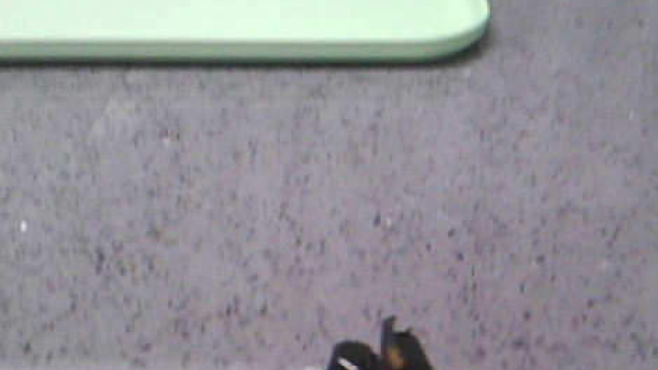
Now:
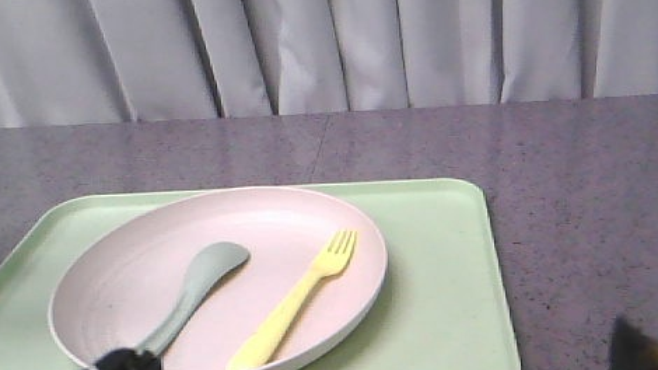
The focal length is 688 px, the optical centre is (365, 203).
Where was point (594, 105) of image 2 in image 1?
out of view
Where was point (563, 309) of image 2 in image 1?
out of view
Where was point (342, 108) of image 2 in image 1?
out of view
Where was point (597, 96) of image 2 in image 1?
out of view
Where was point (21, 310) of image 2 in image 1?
out of view
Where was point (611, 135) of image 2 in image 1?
out of view
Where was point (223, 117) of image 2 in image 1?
out of view
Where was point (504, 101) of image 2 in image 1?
out of view
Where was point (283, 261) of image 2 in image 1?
out of view
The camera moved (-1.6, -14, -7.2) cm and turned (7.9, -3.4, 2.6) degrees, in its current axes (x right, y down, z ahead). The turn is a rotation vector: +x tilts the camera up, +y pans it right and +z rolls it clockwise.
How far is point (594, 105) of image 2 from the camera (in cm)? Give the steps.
Same point in image 1: out of view, so can't triangulate
Depth by eye ≈ 74.8 cm
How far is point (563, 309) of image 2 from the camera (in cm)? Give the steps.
Same point in image 1: out of view, so can't triangulate
Depth by eye ≈ 45.7 cm
